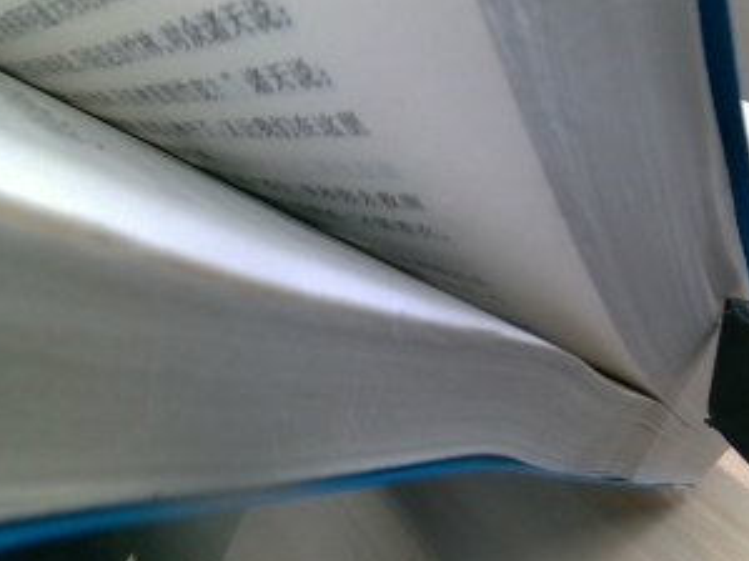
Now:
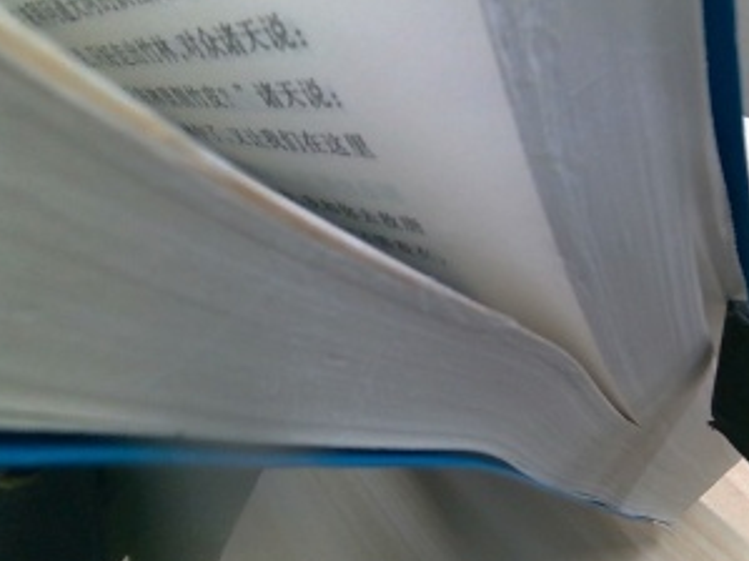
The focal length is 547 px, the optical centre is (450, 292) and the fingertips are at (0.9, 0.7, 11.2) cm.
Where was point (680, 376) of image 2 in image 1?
[693, 341]
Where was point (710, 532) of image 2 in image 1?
[716, 501]
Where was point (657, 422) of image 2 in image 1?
[672, 385]
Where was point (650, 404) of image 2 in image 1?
[666, 369]
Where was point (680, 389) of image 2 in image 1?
[693, 352]
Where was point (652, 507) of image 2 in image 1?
[671, 473]
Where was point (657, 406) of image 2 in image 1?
[673, 369]
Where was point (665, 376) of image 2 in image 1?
[679, 341]
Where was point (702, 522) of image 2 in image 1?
[716, 486]
